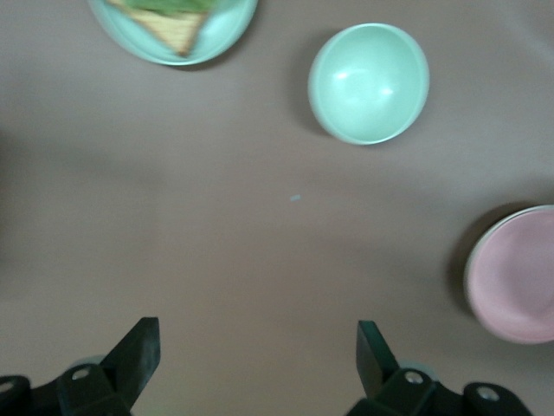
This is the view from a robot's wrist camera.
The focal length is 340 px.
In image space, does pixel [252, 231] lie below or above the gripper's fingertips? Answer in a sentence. In the 2D image, pixel [252, 231] is above the gripper's fingertips.
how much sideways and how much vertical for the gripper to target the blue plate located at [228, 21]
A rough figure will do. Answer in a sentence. Translate 5 centimeters to the left and 28 centimeters up.
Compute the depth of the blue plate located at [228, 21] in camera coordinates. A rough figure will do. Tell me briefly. Estimated at 41 centimeters.
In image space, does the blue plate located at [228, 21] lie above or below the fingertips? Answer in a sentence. The blue plate located at [228, 21] appears above the fingertips in the camera image.
